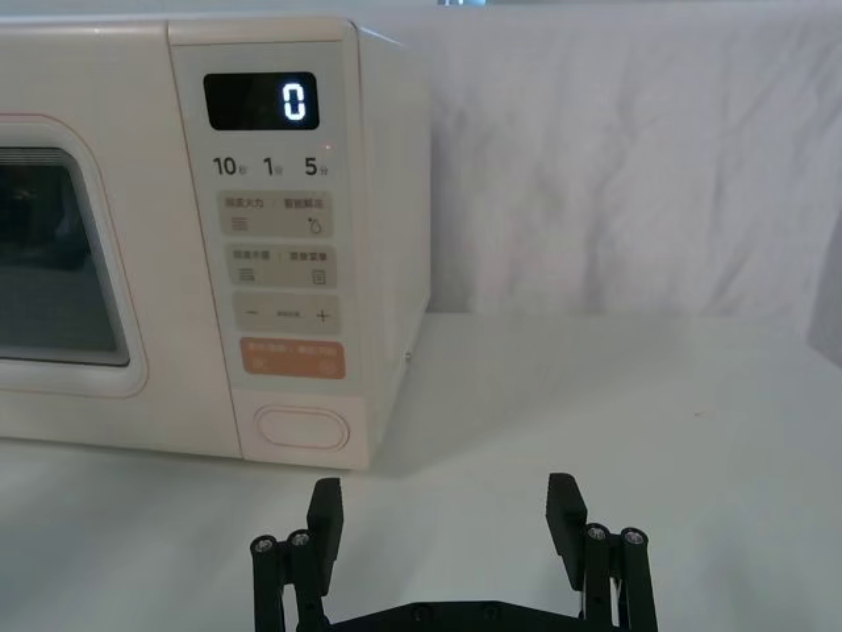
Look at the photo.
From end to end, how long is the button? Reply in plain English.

Measured end to end, the button is approximately 56 mm.

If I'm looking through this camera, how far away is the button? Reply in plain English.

As far as I can tell, the button is 300 mm from the camera.

